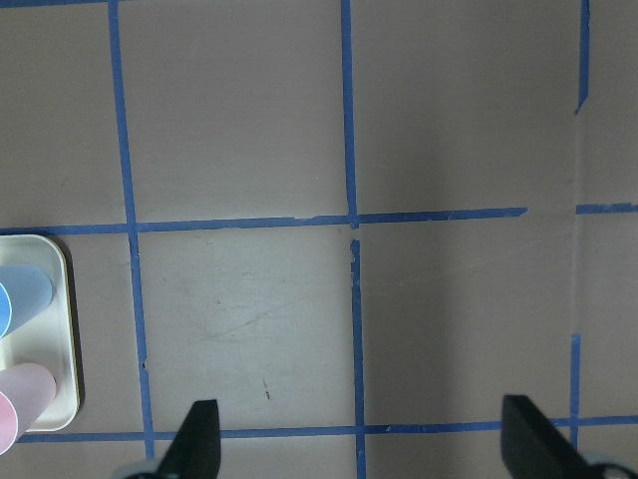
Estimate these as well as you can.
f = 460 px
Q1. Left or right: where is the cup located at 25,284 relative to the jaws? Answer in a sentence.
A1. Horizontally, the cup located at 25,284 is offset from the gripper to the left.

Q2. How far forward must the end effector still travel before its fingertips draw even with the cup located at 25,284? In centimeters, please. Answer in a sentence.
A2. Moving straight along its axis, the tool tip reaches the level of the cup located at 25,284 after 29.4 cm.

